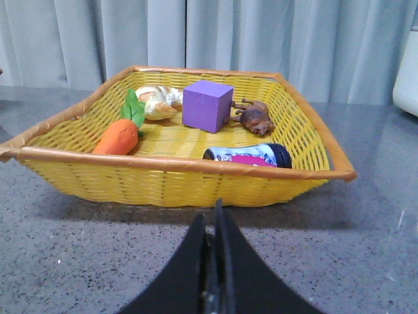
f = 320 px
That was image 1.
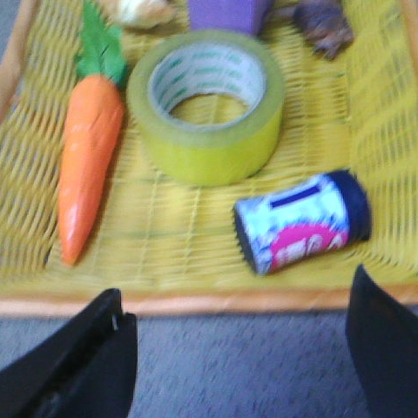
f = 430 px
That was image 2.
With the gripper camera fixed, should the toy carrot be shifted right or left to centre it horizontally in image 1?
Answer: right
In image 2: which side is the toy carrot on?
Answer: left
